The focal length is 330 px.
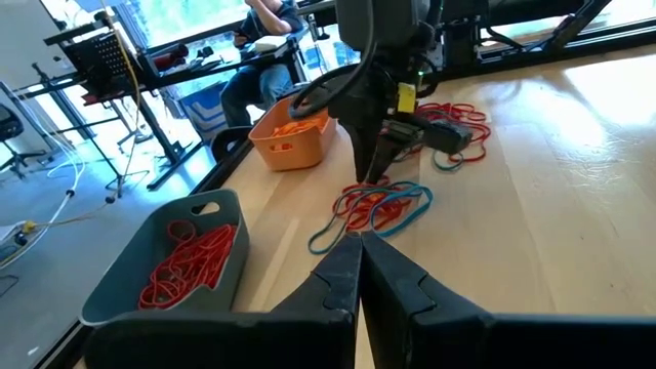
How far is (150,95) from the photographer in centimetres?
259.9

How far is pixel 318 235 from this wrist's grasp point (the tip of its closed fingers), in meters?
0.24

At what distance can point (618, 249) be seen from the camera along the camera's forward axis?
24.1cm

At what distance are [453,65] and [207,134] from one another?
2707 millimetres

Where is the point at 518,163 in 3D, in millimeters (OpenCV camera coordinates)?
(201, -26, 354)

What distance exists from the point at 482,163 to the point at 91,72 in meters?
2.44

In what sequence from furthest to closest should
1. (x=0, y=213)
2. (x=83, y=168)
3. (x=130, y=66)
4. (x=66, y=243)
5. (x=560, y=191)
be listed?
(x=83, y=168)
(x=0, y=213)
(x=66, y=243)
(x=130, y=66)
(x=560, y=191)

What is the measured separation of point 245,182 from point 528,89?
1.447ft

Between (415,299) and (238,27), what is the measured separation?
102.33 inches

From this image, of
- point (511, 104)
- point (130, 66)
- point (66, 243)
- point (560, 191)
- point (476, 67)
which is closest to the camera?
point (560, 191)

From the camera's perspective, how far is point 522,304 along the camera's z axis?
0.741 ft

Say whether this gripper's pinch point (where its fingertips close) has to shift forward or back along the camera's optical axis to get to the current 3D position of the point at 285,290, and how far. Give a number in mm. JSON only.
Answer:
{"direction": "forward", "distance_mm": 185}

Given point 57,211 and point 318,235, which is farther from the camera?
point 57,211

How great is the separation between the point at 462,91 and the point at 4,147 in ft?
16.66

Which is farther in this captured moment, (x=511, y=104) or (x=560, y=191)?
(x=511, y=104)

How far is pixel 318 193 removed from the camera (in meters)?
0.41

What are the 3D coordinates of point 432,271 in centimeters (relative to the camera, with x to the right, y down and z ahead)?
(8.2, 6.8, 26.9)

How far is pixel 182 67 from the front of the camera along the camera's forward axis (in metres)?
2.08

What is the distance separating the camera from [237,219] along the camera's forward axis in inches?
13.97

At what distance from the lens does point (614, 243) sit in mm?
245

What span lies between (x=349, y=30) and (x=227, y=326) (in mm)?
276

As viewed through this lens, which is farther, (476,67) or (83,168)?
(83,168)

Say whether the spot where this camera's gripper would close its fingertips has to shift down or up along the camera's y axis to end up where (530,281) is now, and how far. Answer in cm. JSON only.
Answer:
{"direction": "down", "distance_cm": 4.9}

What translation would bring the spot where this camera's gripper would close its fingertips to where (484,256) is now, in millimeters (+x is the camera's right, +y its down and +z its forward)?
(114, 37, 157)

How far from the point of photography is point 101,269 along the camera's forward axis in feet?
6.13

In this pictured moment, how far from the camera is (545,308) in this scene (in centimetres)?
22.0

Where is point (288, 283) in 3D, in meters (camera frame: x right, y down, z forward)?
(-0.038, 0.086, 0.300)
